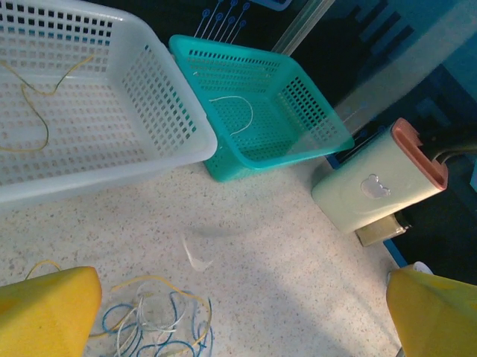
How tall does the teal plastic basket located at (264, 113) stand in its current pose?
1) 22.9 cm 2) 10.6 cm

2

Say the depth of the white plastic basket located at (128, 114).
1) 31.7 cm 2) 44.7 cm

2

